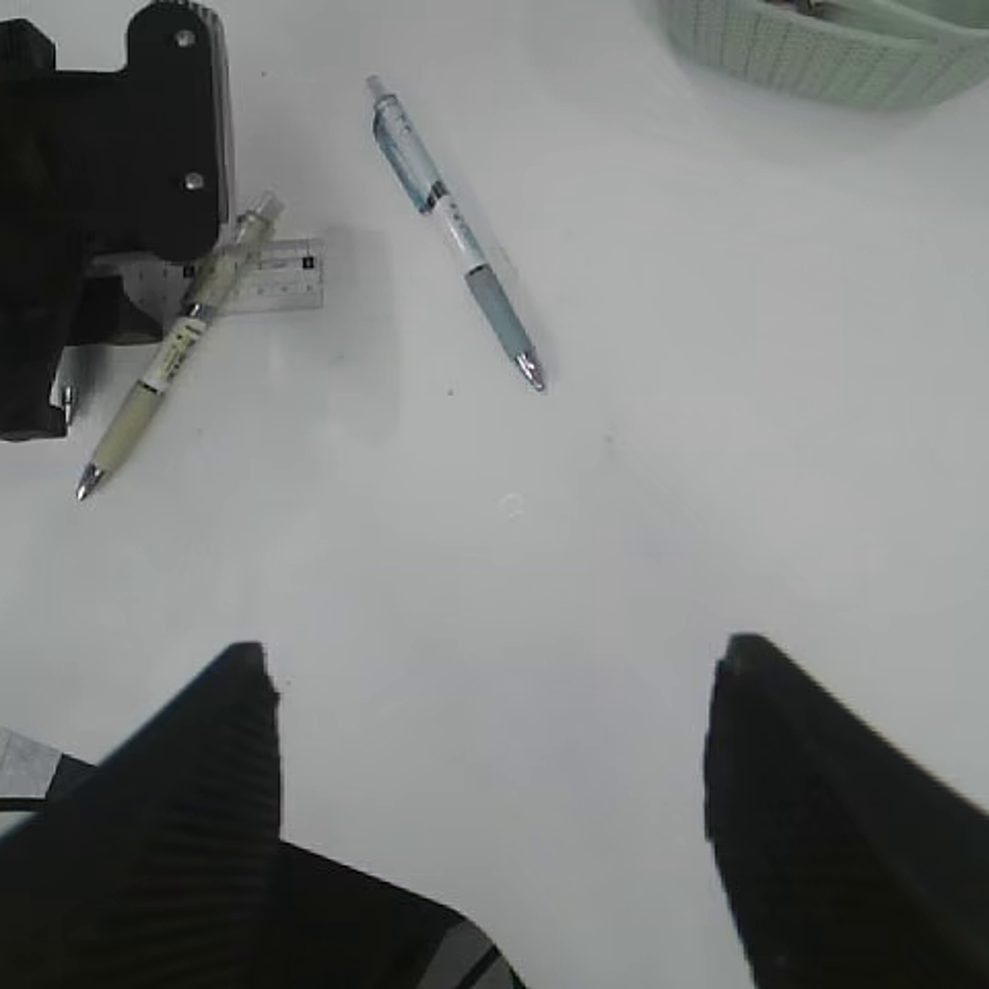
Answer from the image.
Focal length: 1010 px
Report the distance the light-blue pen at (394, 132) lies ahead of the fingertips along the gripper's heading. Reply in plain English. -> The axial distance from the jaws to the light-blue pen at (394, 132) is 33.9 centimeters.
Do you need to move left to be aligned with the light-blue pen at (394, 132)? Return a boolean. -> true
